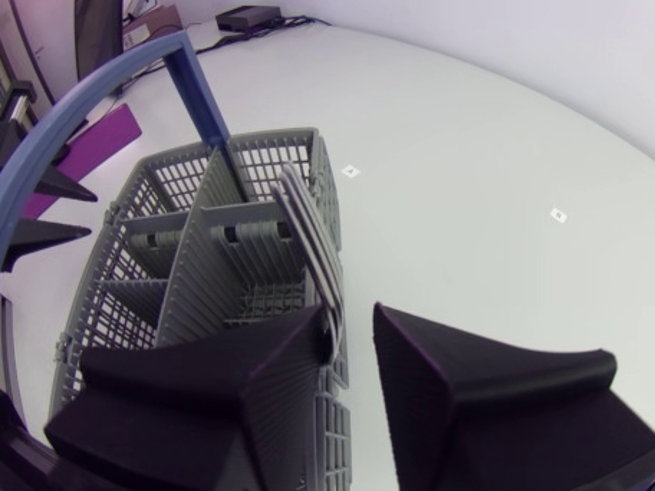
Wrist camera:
[request] Find the depth of the spot at pixel 486,272.
[reply] Its depth is about 259mm.
[request] Find the depth of the spot at pixel 606,218.
[reply] Its depth is about 264mm.
[request] Find the depth of the spot at pixel 474,193.
[reply] Its depth is about 314mm.
[request] Find the depth of the spot at pixel 242,75.
[reply] Its depth is about 579mm.
